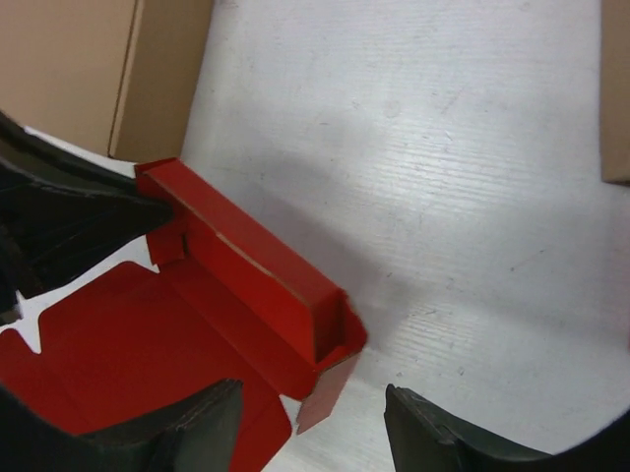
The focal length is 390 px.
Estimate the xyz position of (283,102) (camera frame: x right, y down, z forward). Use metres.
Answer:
(-0.021, -0.092, 0.269)

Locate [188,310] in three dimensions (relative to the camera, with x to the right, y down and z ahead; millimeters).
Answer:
(-75, 46, 233)

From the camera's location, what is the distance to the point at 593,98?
0.20m

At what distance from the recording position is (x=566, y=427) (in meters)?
0.21

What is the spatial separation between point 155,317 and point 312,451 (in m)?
0.15

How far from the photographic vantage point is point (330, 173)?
0.26 m

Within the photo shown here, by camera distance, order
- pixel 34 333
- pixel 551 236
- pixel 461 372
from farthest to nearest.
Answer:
pixel 34 333 → pixel 461 372 → pixel 551 236

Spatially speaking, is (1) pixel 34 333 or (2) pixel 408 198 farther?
(1) pixel 34 333

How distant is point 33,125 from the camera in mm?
285

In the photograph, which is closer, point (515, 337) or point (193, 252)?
point (515, 337)

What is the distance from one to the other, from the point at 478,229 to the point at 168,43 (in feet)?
0.80

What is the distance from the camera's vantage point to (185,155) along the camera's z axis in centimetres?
30.8

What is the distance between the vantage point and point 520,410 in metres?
0.22

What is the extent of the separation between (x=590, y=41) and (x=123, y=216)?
0.26 metres

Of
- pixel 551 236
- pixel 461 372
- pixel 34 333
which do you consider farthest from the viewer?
pixel 34 333

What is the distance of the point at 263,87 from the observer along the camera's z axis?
0.901ft

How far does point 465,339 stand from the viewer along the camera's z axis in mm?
227

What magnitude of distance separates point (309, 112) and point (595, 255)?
186 mm

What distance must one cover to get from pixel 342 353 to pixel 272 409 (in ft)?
0.21

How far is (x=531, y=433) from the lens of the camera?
21.5 cm

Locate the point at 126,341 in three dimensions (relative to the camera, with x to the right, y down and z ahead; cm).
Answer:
(-10.3, 5.9, 21.2)

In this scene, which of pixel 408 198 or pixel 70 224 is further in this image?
pixel 408 198

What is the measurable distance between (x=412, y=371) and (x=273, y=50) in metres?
0.23
